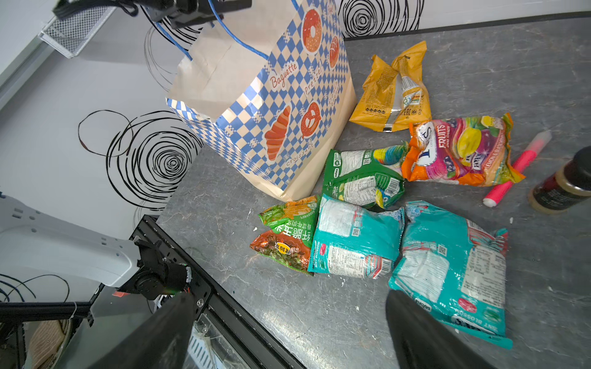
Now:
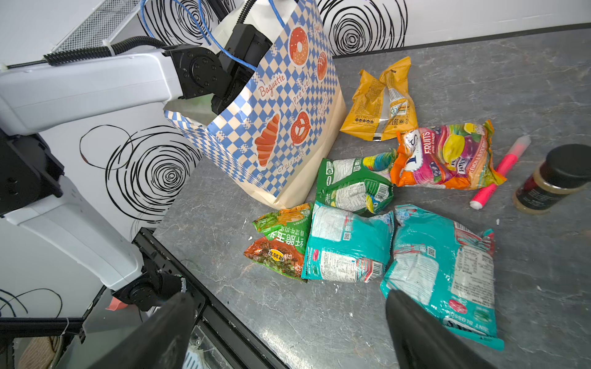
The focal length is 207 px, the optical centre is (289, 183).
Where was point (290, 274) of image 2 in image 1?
[296, 267]
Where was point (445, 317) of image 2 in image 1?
[453, 315]
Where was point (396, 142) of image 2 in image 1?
[408, 134]
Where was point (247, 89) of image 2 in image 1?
[258, 79]
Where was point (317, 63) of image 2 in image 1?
[329, 49]
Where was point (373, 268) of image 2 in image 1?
[383, 265]
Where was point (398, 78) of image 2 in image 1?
[412, 65]
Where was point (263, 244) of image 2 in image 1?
[269, 237]
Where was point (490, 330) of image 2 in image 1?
[499, 329]
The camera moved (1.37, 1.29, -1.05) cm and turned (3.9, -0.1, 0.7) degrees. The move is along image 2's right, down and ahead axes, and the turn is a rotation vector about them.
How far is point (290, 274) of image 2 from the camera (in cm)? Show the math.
Same point in image 1: (296, 267)
Lens distortion: small
Without the rotation = (296, 267) rotated by (-3.9, 0.1, -0.7) degrees = (298, 284)
Parallax in y = 284 - 274 = 10 px
Pixels from centre = 284 - 183 = 101 px
Depth = (focal length · move down - pixels from centre · move ahead) / parallax = (207 · 1.29 - 101 · (-1.05)) / 10 = (267.03 - (-106.05)) / 10 = 373.08 / 10 = 37.3 cm
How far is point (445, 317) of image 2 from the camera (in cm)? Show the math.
Same point in image 1: (453, 315)
Lens distortion: small, but non-square pixels can throw off triangulation
Estimated depth ≈ 25.8 cm
